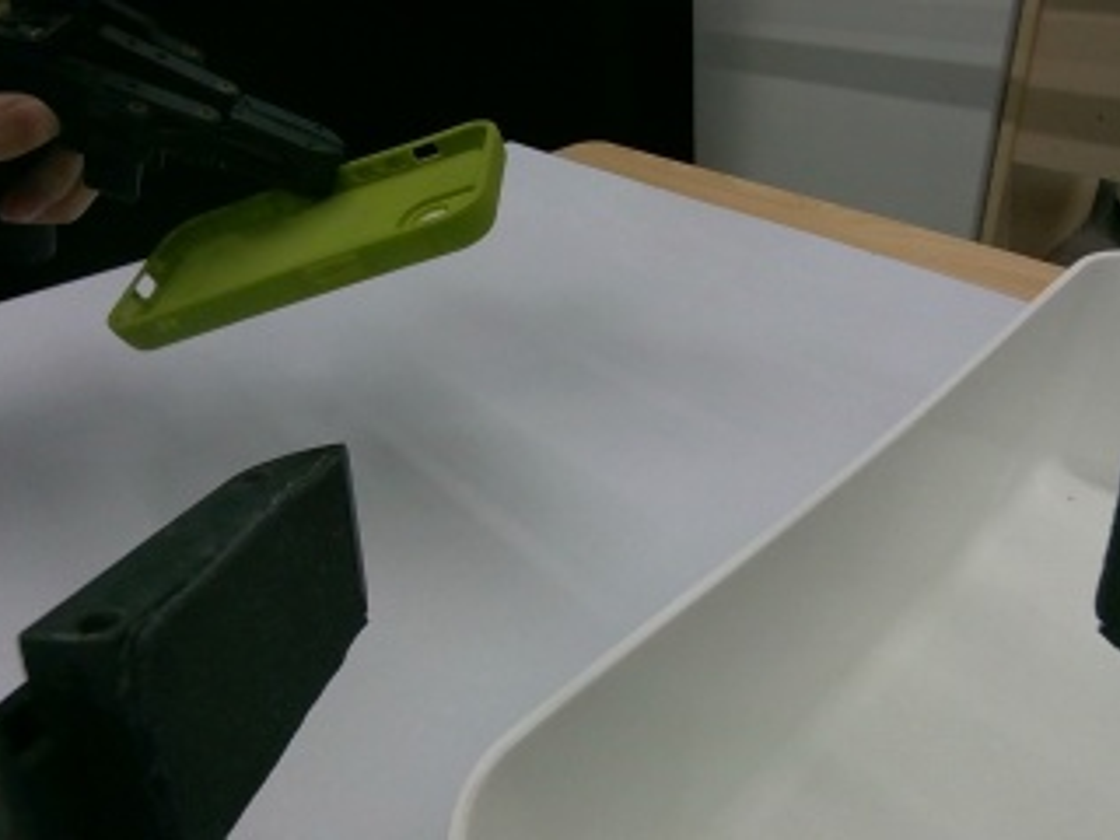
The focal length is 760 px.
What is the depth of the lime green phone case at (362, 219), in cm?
29.4
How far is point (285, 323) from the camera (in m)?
0.462
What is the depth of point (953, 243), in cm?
53.5
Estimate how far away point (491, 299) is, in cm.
46.8
